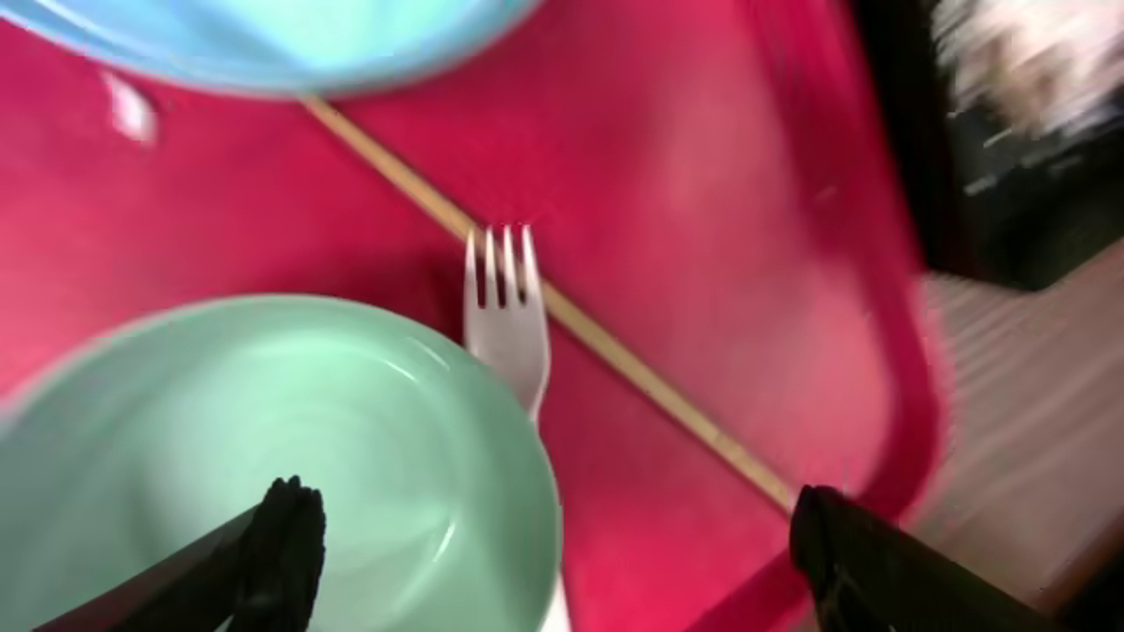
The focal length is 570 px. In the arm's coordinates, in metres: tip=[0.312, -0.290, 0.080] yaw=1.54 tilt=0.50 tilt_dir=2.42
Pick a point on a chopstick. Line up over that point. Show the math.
Chopstick: pixel (439, 208)
Where the gripper would land: (488, 431)
Error right in the image ≈ -0.010 m
Error up in the image ≈ 0.059 m
Image right, in the arm's axes = (cos(yaw), sin(yaw)) = (cos(1.54), sin(1.54)) = (0.031, 1.000)
Image up, in the arm's axes = (-sin(yaw), cos(yaw)) = (-1.000, 0.031)
Move = error right · image right + error up · image up = -0.010 · (0.031, 1.000) + 0.059 · (-1.000, 0.031) = (-0.059, -0.008) m
Goal = tip + move = (0.312, -0.290) + (-0.059, -0.008) = (0.253, -0.298) m
Distance to move = √((-0.059)² + (-0.008)²) = 0.060 m
Lined up before moving (within 0.02 m)? 0.060 ≥ 0.02, so no
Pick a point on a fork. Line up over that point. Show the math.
Fork: pixel (504, 327)
Where the gripper would land: (488, 431)
Error right in the image ≈ 0.009 m
Error up in the image ≈ 0.024 m
Image right, in the arm's axes = (cos(yaw), sin(yaw)) = (cos(1.54), sin(1.54)) = (0.031, 1.000)
Image up, in the arm's axes = (-sin(yaw), cos(yaw)) = (-1.000, 0.031)
Move = error right · image right + error up · image up = 0.009 · (0.031, 1.000) + 0.024 · (-1.000, 0.031) = (-0.024, 0.010) m
Goal = tip + move = (0.312, -0.290) + (-0.024, 0.010) = (0.288, -0.280) m
Distance to move = √((-0.024)² + 0.010²) = 0.026 m
Lined up before moving (within 0.02 m)? 0.026 ≥ 0.02, so no
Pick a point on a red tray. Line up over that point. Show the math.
Red tray: pixel (657, 129)
Where the gripper would land: (488, 431)
Error right in the image ≈ 0.061 m
Error up in the image ≈ 0.089 m
Image right, in the arm's axes = (cos(yaw), sin(yaw)) = (cos(1.54), sin(1.54)) = (0.031, 1.000)
Image up, in the arm's axes = (-sin(yaw), cos(yaw)) = (-1.000, 0.031)
Move = error right · image right + error up · image up = 0.061 · (0.031, 1.000) + 0.089 · (-1.000, 0.031) = (-0.087, 0.064) m
Goal = tip + move = (0.312, -0.290) + (-0.087, 0.064) = (0.225, -0.226) m
Distance to move = √((-0.087)² + 0.064²) = 0.108 m
Lined up before moving (within 0.02 m)? 0.108 ≥ 0.02, so no
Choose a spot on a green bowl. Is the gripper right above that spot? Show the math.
Green bowl: pixel (243, 392)
Where the gripper would land: (488, 431)
Error right in the image ≈ -0.060 m
Error up in the image ≈ 0.009 m
Image right, in the arm's axes = (cos(yaw), sin(yaw)) = (cos(1.54), sin(1.54)) = (0.031, 1.000)
Image up, in the arm's axes = (-sin(yaw), cos(yaw)) = (-1.000, 0.031)
Move = error right · image right + error up · image up = -0.060 · (0.031, 1.000) + 0.009 · (-1.000, 0.031) = (-0.011, -0.060) m
Goal = tip + move = (0.312, -0.290) + (-0.011, -0.060) = (0.301, -0.350) m
Distance to move = √((-0.011)² + (-0.060)²) = 0.061 m
Lined up (within 0.02 m)? 0.061 ≥ 0.02, so no
